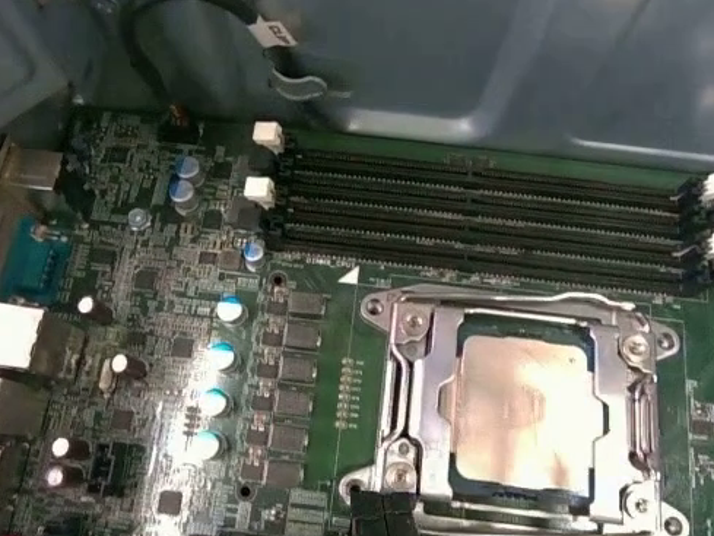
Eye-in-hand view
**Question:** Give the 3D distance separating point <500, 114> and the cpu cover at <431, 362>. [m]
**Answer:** 0.08 meters

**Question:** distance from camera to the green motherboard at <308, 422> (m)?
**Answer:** 0.17 meters

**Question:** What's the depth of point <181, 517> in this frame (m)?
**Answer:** 0.16 meters

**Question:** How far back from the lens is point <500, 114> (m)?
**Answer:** 0.19 meters

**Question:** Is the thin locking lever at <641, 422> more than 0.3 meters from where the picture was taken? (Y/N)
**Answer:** N

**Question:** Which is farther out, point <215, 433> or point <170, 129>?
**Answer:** Point <170, 129>

